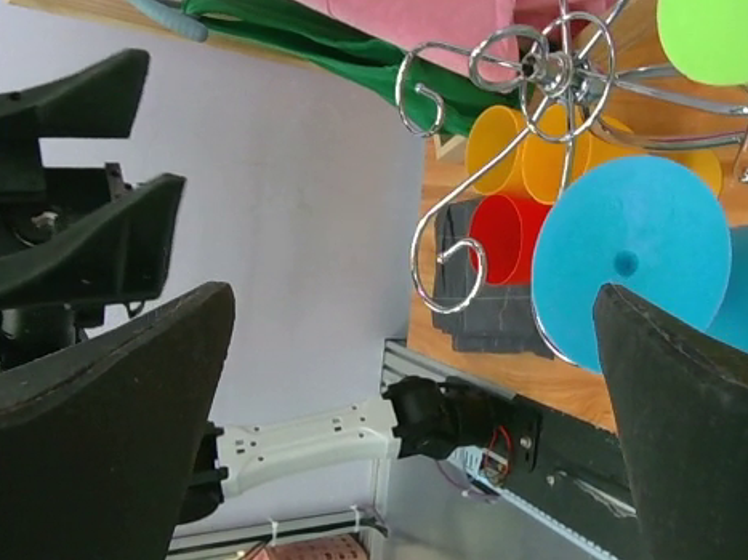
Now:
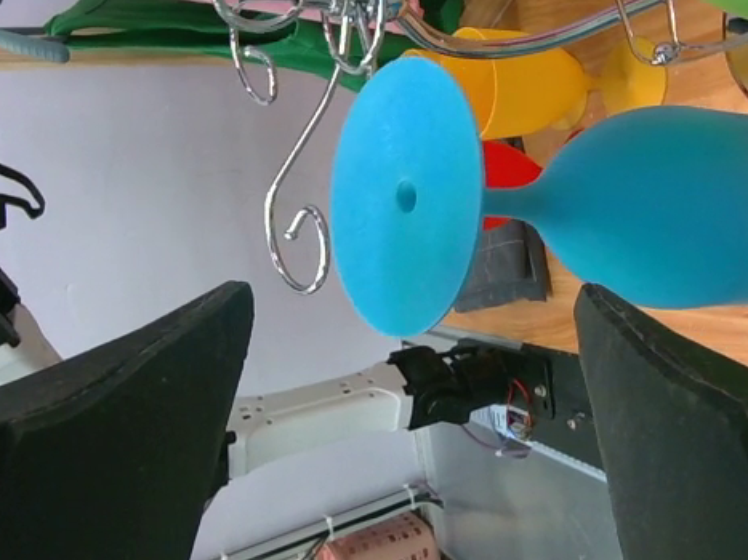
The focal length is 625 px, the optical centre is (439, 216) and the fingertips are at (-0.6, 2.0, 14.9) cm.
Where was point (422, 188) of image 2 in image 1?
[648, 260]
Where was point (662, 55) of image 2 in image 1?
out of view
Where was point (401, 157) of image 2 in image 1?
[631, 231]
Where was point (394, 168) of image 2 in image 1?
[620, 238]
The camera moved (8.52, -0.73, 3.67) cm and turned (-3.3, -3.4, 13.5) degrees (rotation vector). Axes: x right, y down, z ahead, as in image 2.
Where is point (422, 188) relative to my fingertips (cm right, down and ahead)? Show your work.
Same point in image 1: (648, 260)
Lens distortion: small
Corrected for the turn = (648, 260) rotated by (3.3, 3.4, -13.5) degrees = (690, 169)
Shift in x = 690 − 422 = 268 px
Pixels from centre = 690 − 439 = 251 px
Depth = (focal length × move right − pixels from centre × move ahead) / shift = (625 × 8.52 − 251 × 3.67) / 268 = (5325 − 921.17) / 268 = 4403.83 / 268 = 16.4 cm
Right of the camera = (x − centre x) × depth / focal length = (422 − 439) × 16.4 / 625 = -0.4 cm
Down from the camera = (y − centre y) × depth / focal length = (188 − 216) × 16.4 / 625 = -0.7 cm
From the fingertips = (right, down, depth) − fingertips = (-0.4, -0.7, 16.4) − (-0.6, 2.0, 14.9) = (0.2, -2.7, 1.5) cm
Between the fingers? no
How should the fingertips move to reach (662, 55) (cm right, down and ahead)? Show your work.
Same point in image 1: out of view, so can't triangulate
Estimated depth ≈ 34.8 cm
Right of the camera ≈ 12.5 cm
Down from the camera ≈ -9.1 cm
From the fingertips = (right, down, depth) − fingertips = (12.5, -9.1, 34.8) − (-0.6, 2.0, 14.9) = (13.1, -11.1, 19.9) cm
Between the fingers? no
